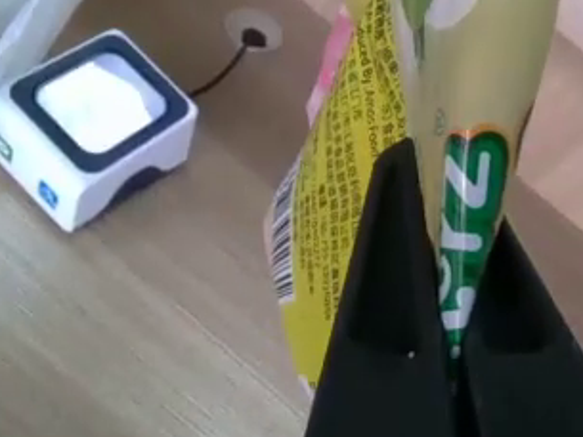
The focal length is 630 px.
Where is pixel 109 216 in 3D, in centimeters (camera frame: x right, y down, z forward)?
(-13.1, -0.2, 47.6)

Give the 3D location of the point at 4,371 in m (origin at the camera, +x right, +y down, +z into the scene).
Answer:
(-0.175, 0.094, 0.408)

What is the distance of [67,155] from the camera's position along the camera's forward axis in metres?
0.439

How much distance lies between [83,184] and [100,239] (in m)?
0.046

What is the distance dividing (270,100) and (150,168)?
143 millimetres

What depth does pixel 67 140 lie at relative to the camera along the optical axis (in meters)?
0.444

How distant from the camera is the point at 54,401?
0.409 m

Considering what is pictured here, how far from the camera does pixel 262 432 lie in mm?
438

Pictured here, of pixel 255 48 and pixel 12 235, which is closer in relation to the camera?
pixel 12 235

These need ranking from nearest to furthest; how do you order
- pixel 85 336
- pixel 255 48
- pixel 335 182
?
pixel 335 182 → pixel 85 336 → pixel 255 48

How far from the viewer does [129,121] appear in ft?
1.536

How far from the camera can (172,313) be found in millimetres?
457

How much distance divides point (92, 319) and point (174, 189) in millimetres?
119

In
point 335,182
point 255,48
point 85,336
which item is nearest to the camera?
point 335,182

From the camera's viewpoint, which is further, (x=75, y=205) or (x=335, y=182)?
(x=75, y=205)

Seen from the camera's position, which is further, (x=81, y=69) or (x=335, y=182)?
(x=81, y=69)

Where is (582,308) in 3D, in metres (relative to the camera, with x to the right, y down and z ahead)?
(0.285, 0.088, 0.581)

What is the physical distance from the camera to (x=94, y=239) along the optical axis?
18.29 inches

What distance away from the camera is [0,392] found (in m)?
0.402

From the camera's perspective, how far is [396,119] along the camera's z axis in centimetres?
12.8

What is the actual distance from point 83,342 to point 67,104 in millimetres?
166

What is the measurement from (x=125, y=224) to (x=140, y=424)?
14.4 centimetres

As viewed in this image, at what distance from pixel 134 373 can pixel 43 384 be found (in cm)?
5.5
